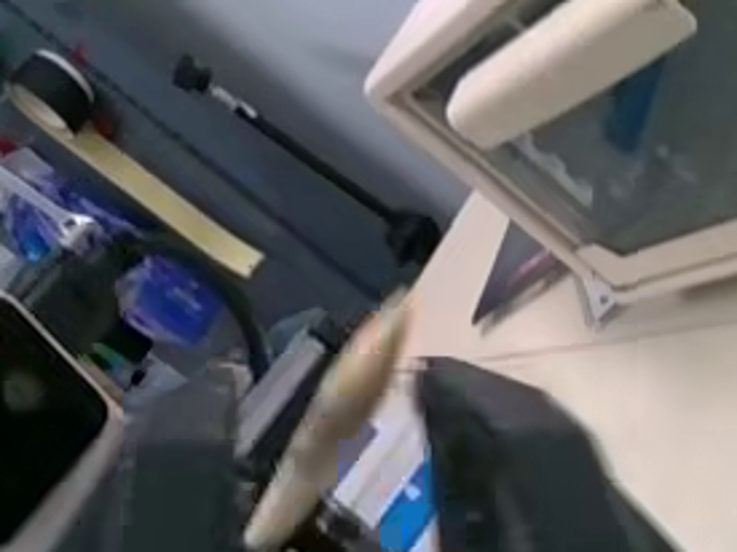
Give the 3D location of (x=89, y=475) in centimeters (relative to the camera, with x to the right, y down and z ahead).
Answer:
(-5.9, 4.2, 21.8)

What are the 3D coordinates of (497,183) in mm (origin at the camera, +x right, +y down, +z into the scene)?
(60, -44, 511)

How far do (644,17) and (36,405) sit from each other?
21.9 cm

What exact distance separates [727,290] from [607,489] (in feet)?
1.52

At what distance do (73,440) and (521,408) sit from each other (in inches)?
5.95

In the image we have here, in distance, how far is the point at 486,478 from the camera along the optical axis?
79 millimetres

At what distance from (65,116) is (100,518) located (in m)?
1.27

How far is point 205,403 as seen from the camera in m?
0.09

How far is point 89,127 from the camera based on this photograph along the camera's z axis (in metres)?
1.33

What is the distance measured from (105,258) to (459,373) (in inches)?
6.67

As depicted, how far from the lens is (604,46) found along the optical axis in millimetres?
351

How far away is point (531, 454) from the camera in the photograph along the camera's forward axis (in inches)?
3.12

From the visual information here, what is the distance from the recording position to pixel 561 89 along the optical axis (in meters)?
0.38

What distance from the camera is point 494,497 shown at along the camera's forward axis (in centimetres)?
7.7

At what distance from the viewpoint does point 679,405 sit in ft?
1.60

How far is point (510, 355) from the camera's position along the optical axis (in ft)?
2.22

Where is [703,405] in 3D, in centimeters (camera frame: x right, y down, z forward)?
(14.5, 5.7, 47.2)
